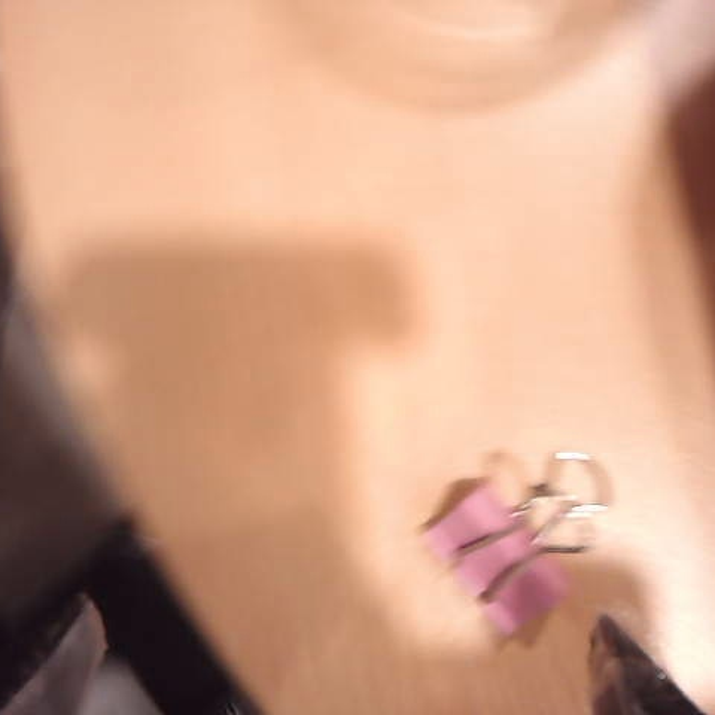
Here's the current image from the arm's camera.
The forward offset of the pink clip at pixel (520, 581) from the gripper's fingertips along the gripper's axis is three centimetres.
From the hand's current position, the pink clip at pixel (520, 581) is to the right.
